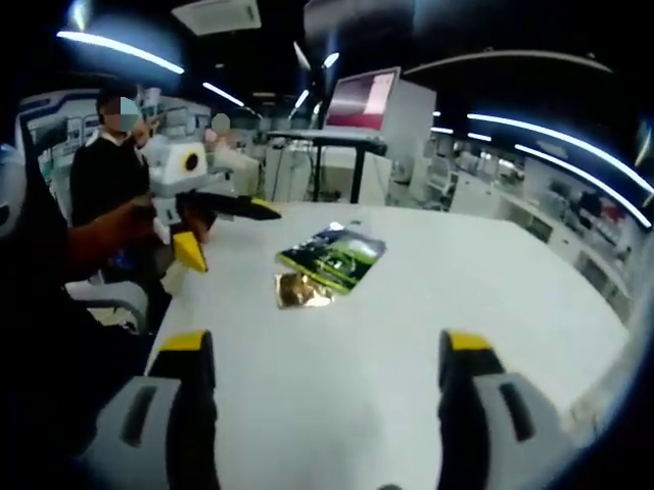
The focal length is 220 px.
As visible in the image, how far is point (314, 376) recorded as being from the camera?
0.152 meters

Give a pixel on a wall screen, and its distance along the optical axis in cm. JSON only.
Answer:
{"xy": [360, 100], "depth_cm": 60.6}

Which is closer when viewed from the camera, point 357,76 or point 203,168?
point 203,168

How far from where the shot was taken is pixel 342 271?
0.942 feet

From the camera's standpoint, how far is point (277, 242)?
1.111ft

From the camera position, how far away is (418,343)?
0.620 ft

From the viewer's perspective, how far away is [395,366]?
0.164 m

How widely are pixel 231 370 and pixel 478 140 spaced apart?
5549 millimetres

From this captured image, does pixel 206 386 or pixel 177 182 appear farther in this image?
pixel 177 182

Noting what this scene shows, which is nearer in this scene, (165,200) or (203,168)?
(165,200)

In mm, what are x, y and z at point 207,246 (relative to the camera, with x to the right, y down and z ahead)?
(-187, 8, 303)

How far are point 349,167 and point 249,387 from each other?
78.47 inches

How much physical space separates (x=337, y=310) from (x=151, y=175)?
279 mm

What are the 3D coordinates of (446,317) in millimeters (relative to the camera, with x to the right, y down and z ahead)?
(148, 95, 223)

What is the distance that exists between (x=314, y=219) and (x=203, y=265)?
290 millimetres

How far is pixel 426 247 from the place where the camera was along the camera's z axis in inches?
15.06

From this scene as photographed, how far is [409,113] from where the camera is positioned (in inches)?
148.80

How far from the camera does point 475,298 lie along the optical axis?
26.1cm
